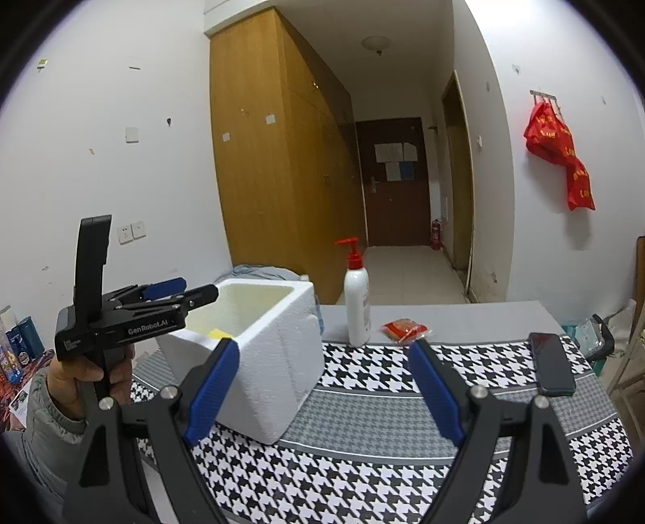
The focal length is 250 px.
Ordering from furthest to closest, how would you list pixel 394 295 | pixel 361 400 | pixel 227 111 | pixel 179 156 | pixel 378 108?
1. pixel 378 108
2. pixel 394 295
3. pixel 227 111
4. pixel 179 156
5. pixel 361 400

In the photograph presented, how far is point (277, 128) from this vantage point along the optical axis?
4.339 ft

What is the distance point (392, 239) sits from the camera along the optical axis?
12.722 feet

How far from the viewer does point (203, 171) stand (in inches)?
56.56

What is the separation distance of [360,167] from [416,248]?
1550 mm

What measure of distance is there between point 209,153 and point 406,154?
9.701 feet

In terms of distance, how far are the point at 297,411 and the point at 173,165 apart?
149.0cm

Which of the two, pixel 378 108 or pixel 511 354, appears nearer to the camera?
pixel 511 354

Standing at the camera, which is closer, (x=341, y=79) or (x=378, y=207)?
(x=341, y=79)

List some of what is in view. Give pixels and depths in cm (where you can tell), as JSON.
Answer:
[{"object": "houndstooth tablecloth", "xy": [363, 476], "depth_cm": 20.8}, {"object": "box", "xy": [262, 363], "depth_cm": 24.2}, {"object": "black phone", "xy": [552, 363]}, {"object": "small red packet", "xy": [405, 329], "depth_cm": 44.4}]

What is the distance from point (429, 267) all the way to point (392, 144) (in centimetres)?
200.2

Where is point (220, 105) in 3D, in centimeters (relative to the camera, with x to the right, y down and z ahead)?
(-73.1, -120.6, 135.3)

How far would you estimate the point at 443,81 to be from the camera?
1783 mm

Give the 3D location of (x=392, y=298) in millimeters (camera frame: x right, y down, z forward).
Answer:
(648, 229, 2254)

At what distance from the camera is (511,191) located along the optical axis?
986 millimetres

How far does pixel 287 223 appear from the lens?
1539 mm

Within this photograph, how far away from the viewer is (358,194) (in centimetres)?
346.5

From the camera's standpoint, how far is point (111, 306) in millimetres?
162
